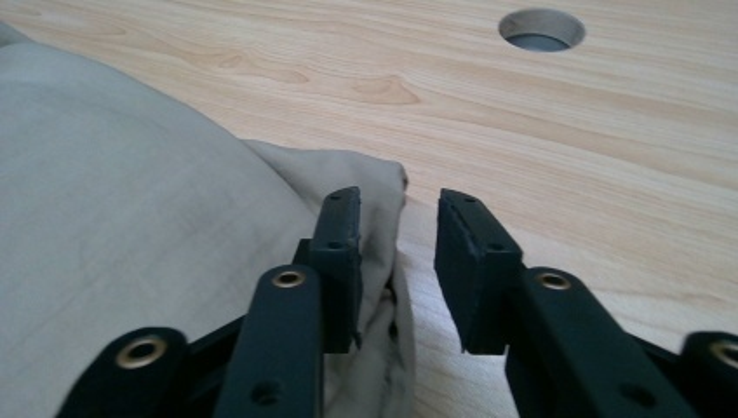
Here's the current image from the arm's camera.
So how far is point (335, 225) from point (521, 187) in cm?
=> 10.8
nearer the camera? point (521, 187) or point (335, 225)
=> point (335, 225)
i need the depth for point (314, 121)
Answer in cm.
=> 20.0
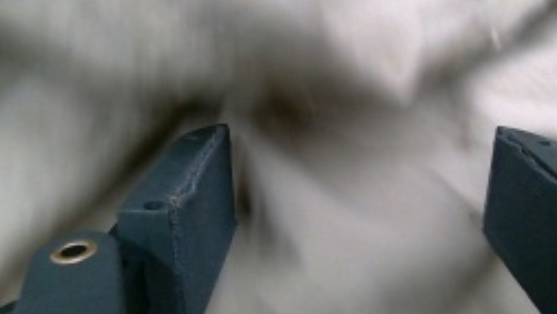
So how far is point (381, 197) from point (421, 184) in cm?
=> 1.1
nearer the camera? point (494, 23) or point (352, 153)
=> point (352, 153)
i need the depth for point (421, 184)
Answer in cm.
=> 11.2
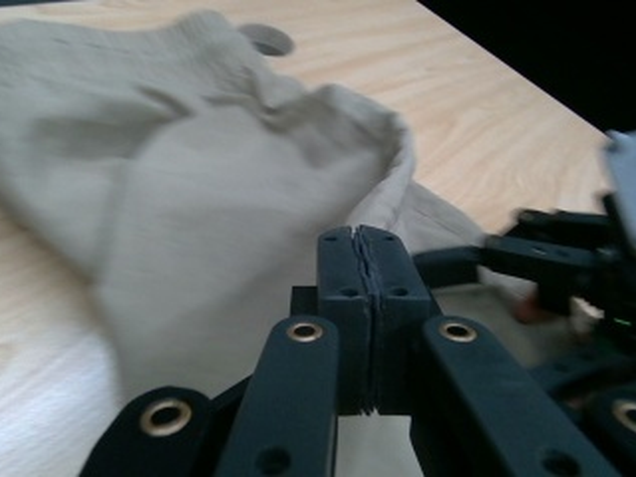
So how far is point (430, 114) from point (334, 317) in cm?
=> 32.5
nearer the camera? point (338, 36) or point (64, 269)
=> point (64, 269)
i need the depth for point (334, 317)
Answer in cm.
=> 8.1
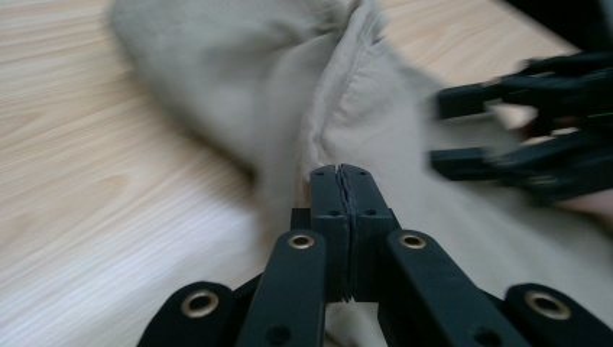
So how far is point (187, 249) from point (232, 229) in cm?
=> 2.4
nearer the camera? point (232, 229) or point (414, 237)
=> point (414, 237)
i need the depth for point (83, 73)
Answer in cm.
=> 20.2
